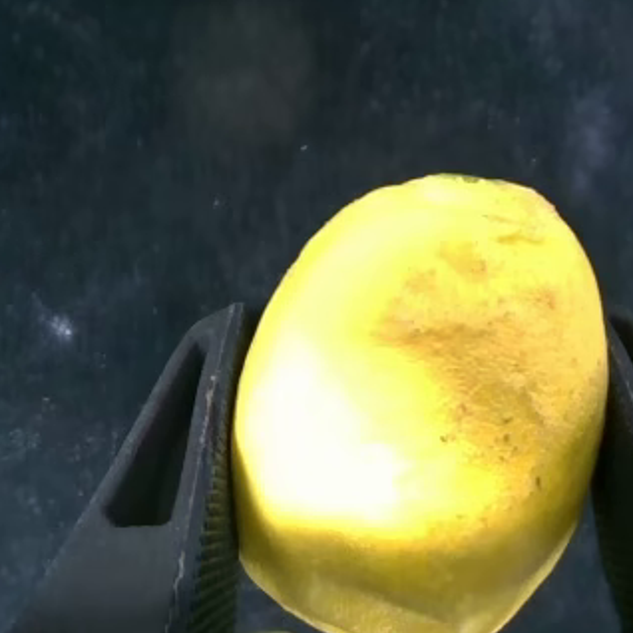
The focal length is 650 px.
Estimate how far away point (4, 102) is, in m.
0.121
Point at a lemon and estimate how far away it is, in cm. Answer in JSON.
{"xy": [424, 385], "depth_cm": 7.8}
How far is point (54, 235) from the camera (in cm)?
12.6
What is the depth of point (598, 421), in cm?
8.8
